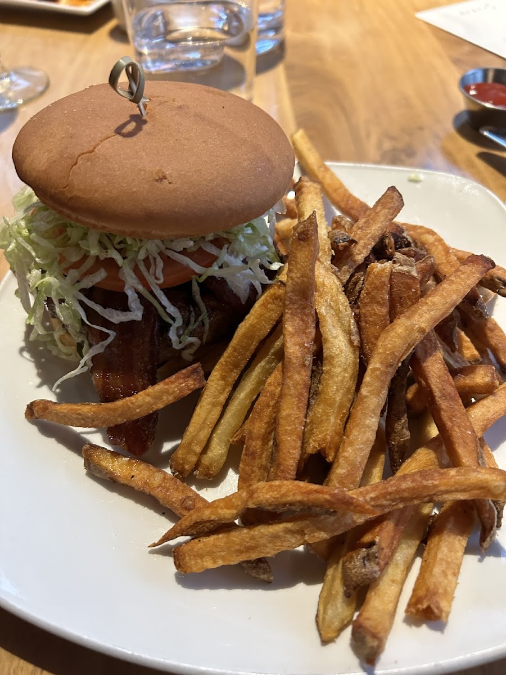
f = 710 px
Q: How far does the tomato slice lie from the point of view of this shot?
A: 29.2 centimeters
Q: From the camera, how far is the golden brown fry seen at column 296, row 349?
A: 25.5 centimeters
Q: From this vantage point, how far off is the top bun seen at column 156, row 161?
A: 26.9 centimeters
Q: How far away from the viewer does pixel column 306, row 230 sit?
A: 25.6 centimeters
